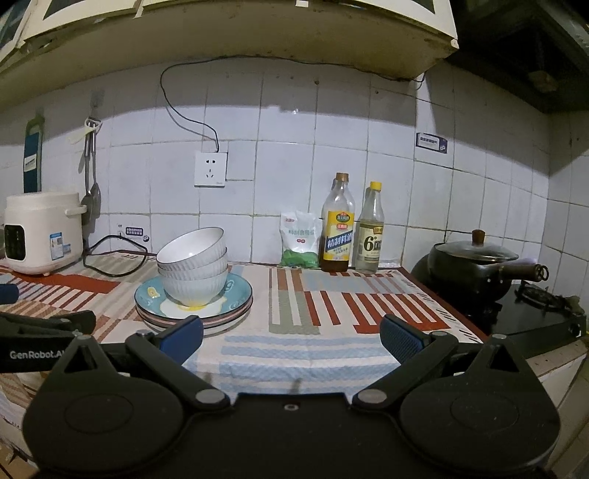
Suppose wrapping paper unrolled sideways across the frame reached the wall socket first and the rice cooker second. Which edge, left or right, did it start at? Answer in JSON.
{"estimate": "right"}
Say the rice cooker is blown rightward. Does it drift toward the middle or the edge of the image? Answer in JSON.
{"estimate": "the middle"}
